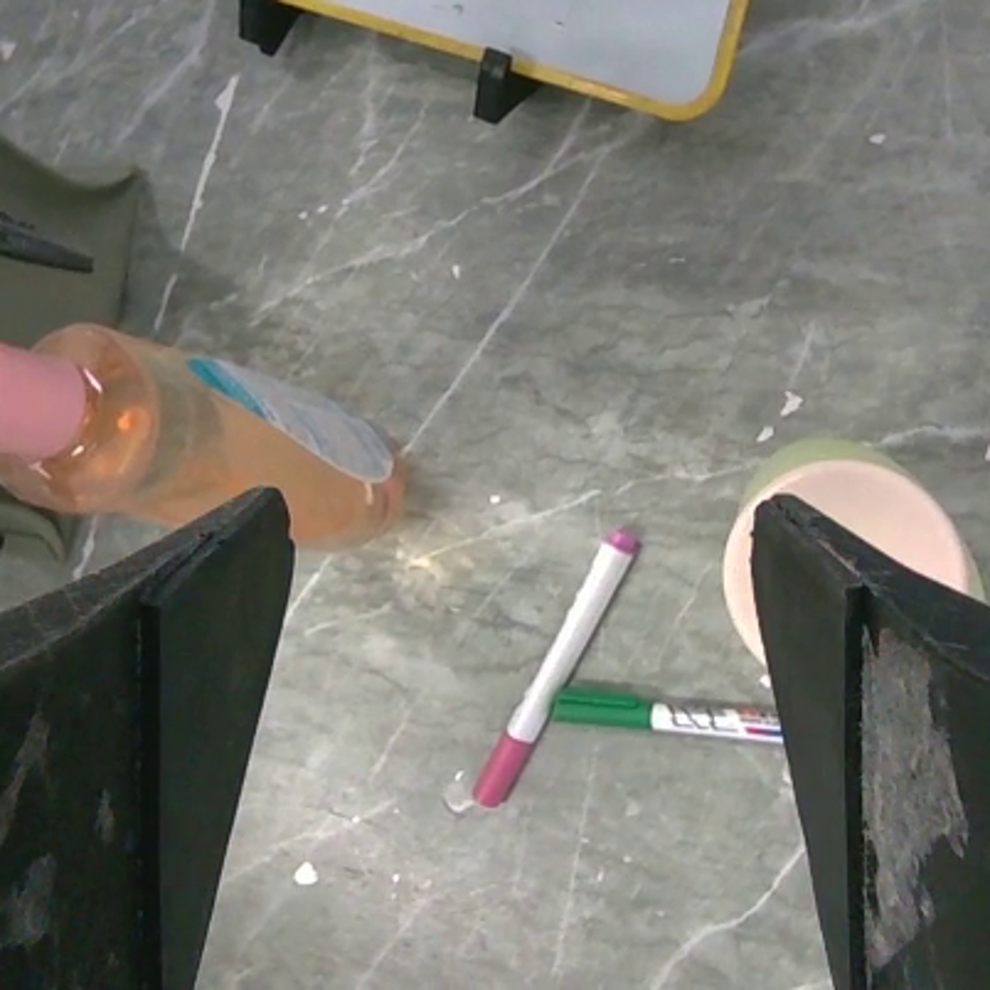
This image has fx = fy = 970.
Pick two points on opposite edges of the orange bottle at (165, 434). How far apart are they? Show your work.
Real size ≈ 5.4 cm
Opposite edges: (153, 519), (177, 354)
Apparent size = √((177 − 153)² + (519 − 354)²) = 167 px
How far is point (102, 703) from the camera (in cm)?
8.2
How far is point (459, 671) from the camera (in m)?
0.410
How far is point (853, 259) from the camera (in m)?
0.389
